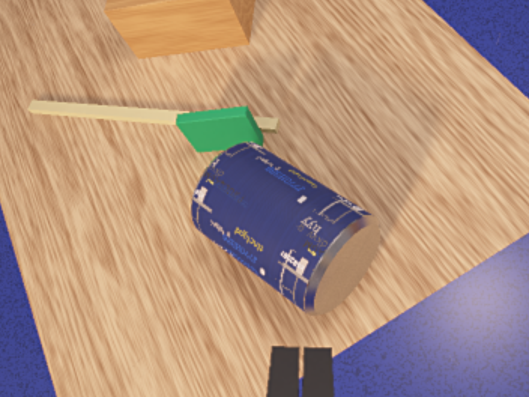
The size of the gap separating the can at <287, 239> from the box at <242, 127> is 3.1 cm.
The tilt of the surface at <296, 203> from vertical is 76 deg.
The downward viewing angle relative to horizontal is 57 deg.
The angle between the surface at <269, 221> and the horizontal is 15 deg.
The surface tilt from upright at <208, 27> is 0 deg.
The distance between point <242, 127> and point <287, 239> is 13.3 cm.
